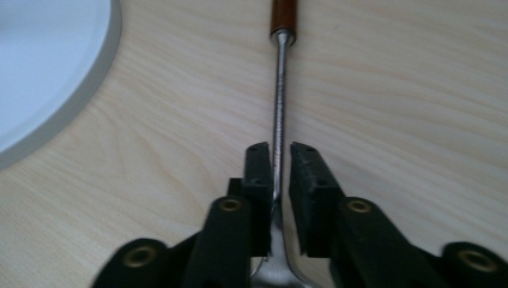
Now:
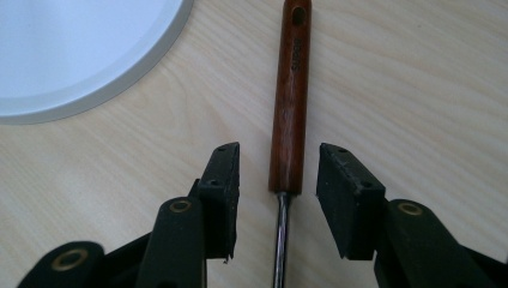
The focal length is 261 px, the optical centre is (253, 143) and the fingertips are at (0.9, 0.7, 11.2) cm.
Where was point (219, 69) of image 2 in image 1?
[148, 99]
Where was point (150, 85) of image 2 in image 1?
[80, 126]
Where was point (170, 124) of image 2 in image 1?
[102, 160]
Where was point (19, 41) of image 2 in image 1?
out of view
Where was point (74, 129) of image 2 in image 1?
[4, 182]
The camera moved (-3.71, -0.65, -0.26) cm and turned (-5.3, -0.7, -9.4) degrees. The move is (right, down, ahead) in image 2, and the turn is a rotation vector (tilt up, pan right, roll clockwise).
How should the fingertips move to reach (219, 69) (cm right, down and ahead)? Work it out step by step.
Same point in image 1: (148, 99)
Lens distortion: small
With the camera's turn undone = (148, 99) rotated by (5.3, 0.7, 9.4) degrees = (160, 57)
Disparity in x = 160 − 219 = -59 px
Pixels from centre = 160 − 253 = -93 px
Depth = (focal length × move right − pixels from centre × move ahead) / disparity = (261 × (-3.71) − (-93) × (-0.26)) / (-59) = (-968.31 − 24.18) / (-59) = -992.49 / (-59) = 16.8 cm
Right of the camera = (x − centre x) × depth / focal length = (219 − 253) × 16.8 / 261 = -2.2 cm
Down from the camera = (y − centre y) × depth / focal length = (69 − 143) × 16.8 / 261 = -4.8 cm
Offset = (right, down, depth) − fingertips = (-2.2, -4.8, 16.8) − (0.9, 0.7, 11.2) = (-3.1, -5.5, 5.6) cm
Would the fingertips close on that exact spot? no
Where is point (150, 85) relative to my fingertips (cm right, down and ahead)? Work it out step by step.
Same point in image 1: (80, 126)
Lens distortion: small
With the camera's turn undone = (80, 126) rotated by (5.3, 0.7, 9.4) degrees = (89, 74)
Disparity in x = 89 − 150 = -61 px
Pixels from centre = 89 − 253 = -164 px
Depth = (focal length × move right − pixels from centre × move ahead) / disparity = (261 × (-3.71) − (-164) × (-0.26)) / (-61) = (-968.31 − 42.64) / (-61) = -1010.95 / (-61) = 16.6 cm
Right of the camera = (x − centre x) × depth / focal length = (150 − 253) × 16.6 / 261 = -6.6 cm
Down from the camera = (y − centre y) × depth / focal length = (85 − 143) × 16.6 / 261 = -3.7 cm
Offset = (right, down, depth) − fingertips = (-6.6, -3.7, 16.6) − (0.9, 0.7, 11.2) = (-7.5, -4.4, 5.4) cm
Would the fingertips close on that exact spot? no
